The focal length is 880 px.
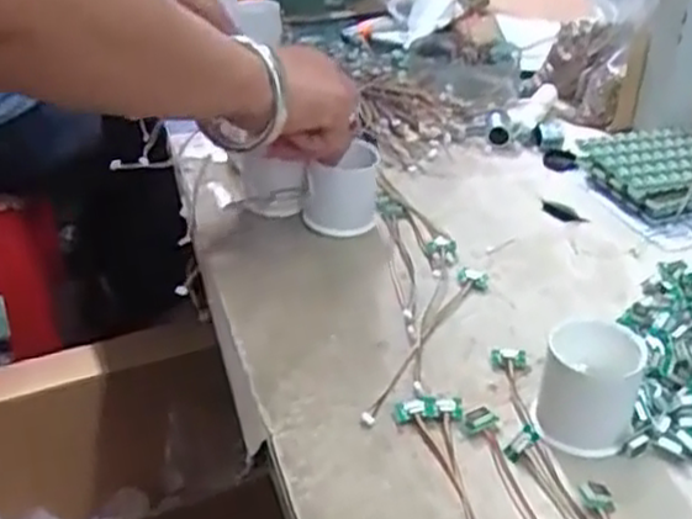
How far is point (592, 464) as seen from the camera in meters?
0.448

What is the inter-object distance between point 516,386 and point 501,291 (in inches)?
3.45

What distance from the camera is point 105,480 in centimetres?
115.4

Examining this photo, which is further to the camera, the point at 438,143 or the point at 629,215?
the point at 438,143

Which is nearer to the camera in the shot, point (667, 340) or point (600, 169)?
point (667, 340)

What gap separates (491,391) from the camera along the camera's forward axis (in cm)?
49.8

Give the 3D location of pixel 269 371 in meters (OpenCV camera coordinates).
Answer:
(-0.044, 0.064, 0.509)

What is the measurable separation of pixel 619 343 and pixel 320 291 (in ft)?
0.681

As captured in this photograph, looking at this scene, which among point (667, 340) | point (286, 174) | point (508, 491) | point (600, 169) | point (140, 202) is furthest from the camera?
point (140, 202)

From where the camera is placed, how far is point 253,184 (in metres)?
0.618

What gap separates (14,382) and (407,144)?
0.624m

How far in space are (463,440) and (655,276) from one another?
207 millimetres

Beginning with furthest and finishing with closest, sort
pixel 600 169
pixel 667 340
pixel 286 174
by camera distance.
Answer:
pixel 600 169 → pixel 286 174 → pixel 667 340

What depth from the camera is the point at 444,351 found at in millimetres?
525

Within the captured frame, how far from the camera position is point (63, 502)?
45.49 inches

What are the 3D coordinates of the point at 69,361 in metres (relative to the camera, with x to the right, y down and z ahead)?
(-0.347, 0.129, 1.134)

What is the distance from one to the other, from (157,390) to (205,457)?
0.138 metres

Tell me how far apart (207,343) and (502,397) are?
0.674 metres

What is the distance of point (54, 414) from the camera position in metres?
1.083

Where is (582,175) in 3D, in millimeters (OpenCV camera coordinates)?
(192, -68, 701)

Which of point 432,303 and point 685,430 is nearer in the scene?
point 685,430

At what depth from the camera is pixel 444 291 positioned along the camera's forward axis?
22.46 inches

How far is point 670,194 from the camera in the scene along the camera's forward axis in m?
0.648
